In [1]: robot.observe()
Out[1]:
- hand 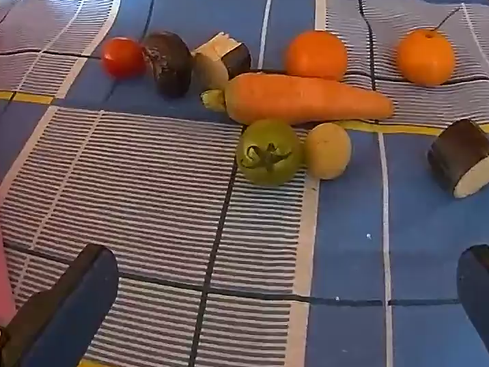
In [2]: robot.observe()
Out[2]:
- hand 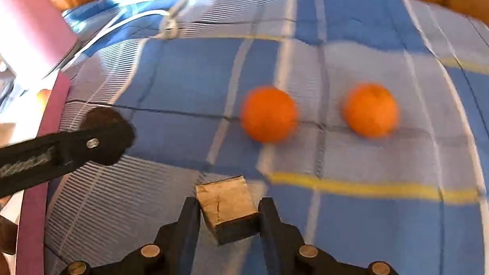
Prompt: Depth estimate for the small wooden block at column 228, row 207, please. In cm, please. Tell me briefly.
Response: About 11.2 cm from the camera.

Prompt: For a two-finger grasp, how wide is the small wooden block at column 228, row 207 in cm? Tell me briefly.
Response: It's about 2.5 cm across.

